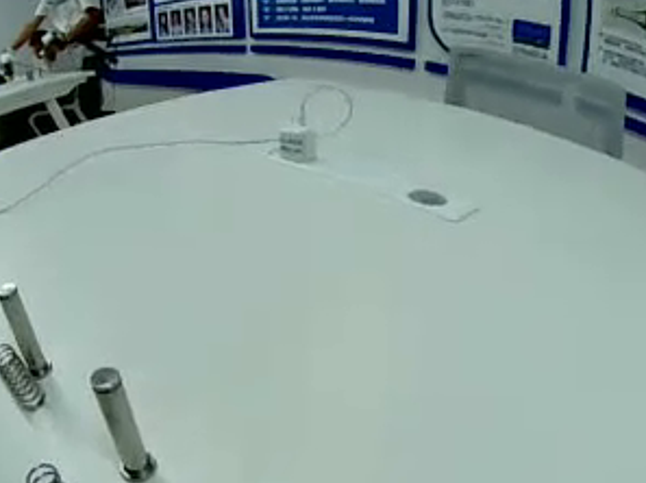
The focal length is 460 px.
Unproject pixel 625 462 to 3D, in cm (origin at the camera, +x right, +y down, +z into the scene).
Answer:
(16.4, 10.4, 18.1)

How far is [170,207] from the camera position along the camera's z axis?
41.5cm

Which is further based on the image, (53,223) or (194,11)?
(194,11)

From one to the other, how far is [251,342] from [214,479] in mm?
92

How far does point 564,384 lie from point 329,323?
14.8 centimetres

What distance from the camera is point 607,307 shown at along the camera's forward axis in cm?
30.8

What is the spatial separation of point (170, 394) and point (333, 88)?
959mm

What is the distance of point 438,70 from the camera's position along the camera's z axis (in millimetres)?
2142

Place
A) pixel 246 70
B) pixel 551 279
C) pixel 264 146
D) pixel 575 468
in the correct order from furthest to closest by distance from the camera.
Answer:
pixel 246 70 → pixel 264 146 → pixel 551 279 → pixel 575 468

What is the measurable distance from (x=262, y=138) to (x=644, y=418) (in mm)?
564

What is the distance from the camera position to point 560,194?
0.524 meters

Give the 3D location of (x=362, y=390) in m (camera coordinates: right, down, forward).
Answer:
(0.021, 0.075, 0.224)

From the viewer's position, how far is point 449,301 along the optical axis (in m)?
0.300

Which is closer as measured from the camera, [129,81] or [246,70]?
[246,70]

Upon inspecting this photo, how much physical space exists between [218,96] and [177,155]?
45.1 centimetres

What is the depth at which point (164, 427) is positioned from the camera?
193 millimetres

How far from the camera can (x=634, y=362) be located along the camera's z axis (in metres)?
0.252

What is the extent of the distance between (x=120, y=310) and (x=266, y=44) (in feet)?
9.262

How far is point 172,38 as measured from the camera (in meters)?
3.290

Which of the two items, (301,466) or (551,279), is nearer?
(301,466)

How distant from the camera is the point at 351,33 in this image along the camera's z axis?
235.3cm

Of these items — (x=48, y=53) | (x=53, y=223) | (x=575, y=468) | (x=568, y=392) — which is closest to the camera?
(x=575, y=468)

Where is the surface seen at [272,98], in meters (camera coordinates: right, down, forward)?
(-0.097, -0.301, 0.928)
